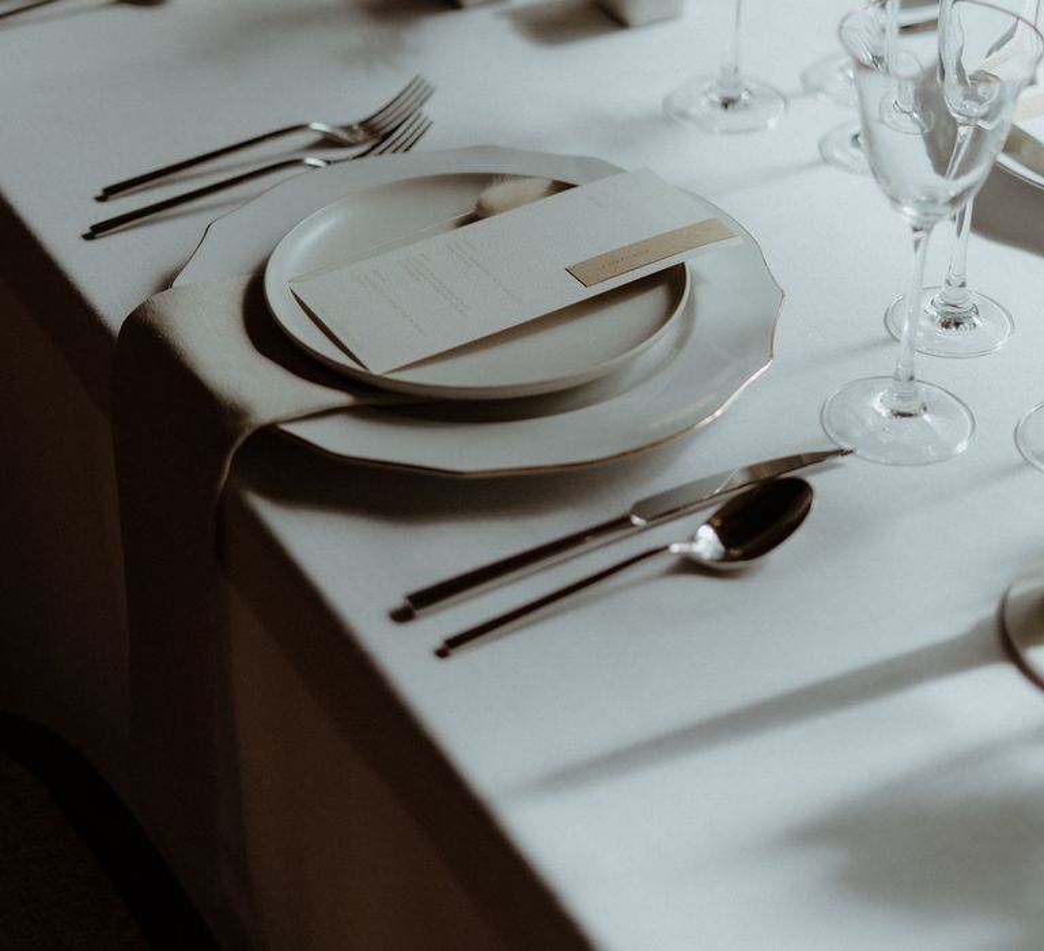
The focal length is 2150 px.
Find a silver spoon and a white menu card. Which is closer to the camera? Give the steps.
Silver spoon: pixel (704, 546), depth ≈ 94.9 cm
White menu card: pixel (506, 269), depth ≈ 106.2 cm
Compare the depths: 94.9 < 106.2
Answer: silver spoon
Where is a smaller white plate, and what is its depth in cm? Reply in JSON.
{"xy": [480, 360], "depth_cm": 101.8}
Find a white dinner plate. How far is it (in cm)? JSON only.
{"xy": [541, 420], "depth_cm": 99.6}
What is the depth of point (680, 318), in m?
1.05
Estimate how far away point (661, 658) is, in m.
0.90
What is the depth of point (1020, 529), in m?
0.97
